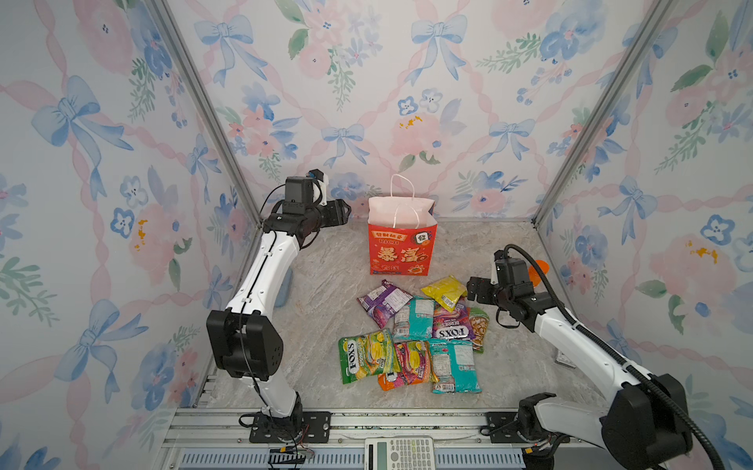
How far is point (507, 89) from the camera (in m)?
0.874
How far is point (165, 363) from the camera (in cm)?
73.1
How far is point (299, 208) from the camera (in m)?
0.633
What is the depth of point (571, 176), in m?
1.057
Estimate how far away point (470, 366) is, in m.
0.836
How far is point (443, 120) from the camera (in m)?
0.945
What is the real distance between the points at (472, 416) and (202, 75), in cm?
120.9
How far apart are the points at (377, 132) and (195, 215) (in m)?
0.617
